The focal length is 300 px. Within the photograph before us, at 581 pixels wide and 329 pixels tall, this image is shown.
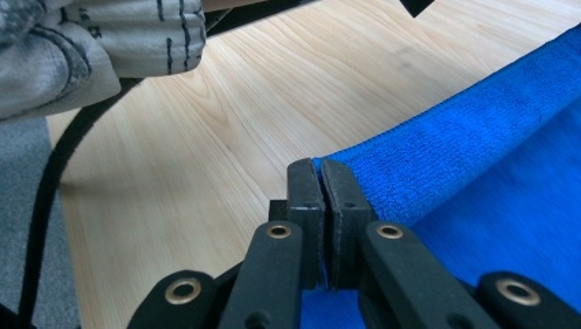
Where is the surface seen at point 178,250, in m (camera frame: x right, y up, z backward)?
(-0.066, -0.051, -0.176)

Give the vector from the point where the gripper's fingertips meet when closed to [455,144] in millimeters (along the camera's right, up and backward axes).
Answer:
(73, 16, -33)

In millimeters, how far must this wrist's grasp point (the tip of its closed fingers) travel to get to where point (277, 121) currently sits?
136

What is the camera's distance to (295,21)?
348 millimetres

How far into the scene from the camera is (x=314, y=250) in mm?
78

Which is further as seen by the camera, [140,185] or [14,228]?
[14,228]

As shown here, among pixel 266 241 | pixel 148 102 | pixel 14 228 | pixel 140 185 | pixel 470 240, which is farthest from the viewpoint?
pixel 14 228

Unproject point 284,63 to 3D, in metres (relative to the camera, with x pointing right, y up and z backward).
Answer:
(-0.006, 0.099, -0.294)

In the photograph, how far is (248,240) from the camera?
17.7 centimetres

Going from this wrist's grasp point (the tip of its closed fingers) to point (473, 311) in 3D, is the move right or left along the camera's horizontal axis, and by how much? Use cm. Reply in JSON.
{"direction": "right", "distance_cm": 2.0}

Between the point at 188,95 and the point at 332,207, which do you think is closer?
the point at 332,207

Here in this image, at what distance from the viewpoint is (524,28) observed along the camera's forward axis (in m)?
0.310

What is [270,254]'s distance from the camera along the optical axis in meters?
0.062

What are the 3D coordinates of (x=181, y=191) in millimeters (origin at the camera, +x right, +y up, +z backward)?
(-74, -18, -202)

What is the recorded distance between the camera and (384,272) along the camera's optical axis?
5.9 cm

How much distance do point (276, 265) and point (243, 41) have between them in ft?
1.022

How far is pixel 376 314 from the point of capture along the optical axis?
6.5 cm

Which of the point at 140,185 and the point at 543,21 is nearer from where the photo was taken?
the point at 140,185

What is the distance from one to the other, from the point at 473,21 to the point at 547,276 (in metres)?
0.286

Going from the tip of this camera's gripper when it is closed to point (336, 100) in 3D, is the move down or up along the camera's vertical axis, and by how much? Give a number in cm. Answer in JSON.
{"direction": "up", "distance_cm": 6.0}

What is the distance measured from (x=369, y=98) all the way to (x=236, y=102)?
114 mm

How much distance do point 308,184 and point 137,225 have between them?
0.145 meters

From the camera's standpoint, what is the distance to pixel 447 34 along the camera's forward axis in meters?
0.309

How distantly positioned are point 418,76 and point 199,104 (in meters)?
0.198

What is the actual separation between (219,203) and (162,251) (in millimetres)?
44

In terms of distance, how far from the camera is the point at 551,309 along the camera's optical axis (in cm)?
4.9

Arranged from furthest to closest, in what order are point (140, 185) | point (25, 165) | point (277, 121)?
point (25, 165)
point (277, 121)
point (140, 185)
